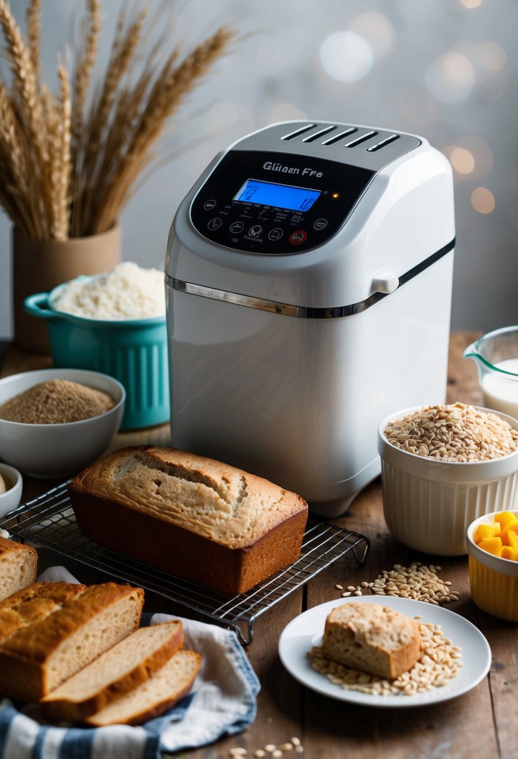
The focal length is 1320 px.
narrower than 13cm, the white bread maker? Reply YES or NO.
NO
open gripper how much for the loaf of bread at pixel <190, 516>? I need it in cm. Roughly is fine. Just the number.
9
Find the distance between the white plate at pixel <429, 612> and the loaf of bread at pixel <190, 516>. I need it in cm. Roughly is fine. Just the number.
20
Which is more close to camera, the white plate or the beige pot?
white plate
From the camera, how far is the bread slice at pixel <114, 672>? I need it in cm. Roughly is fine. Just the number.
92
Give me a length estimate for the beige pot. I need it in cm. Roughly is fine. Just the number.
17
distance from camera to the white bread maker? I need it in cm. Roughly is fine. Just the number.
104
